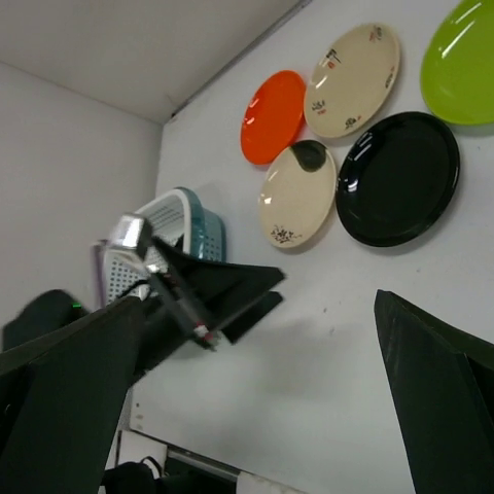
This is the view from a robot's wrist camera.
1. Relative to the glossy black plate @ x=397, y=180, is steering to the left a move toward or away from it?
Away from
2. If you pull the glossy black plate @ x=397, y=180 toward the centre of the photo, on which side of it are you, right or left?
Left
